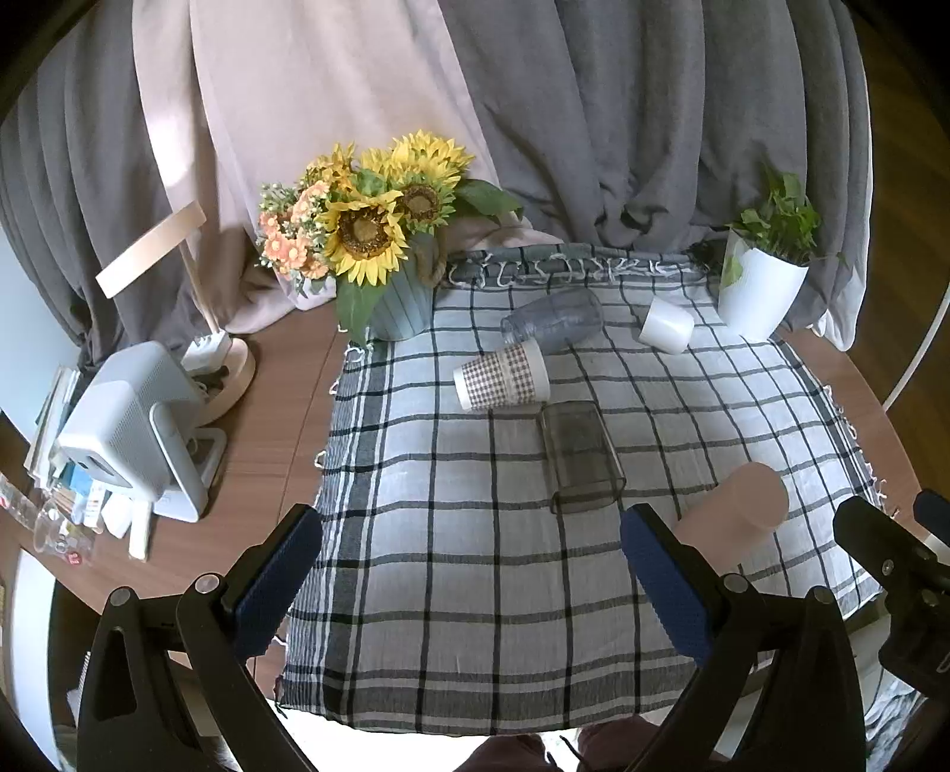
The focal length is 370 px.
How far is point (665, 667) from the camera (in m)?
0.213
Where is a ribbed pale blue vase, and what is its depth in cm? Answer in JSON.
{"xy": [404, 309], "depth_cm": 46.9}
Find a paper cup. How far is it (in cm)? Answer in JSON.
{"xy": [509, 376], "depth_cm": 37.0}
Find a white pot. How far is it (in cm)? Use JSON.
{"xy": [760, 285], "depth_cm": 38.1}
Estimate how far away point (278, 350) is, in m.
0.549
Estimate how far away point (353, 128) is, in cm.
39.3
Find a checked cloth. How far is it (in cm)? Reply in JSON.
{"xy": [450, 607], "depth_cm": 27.6}
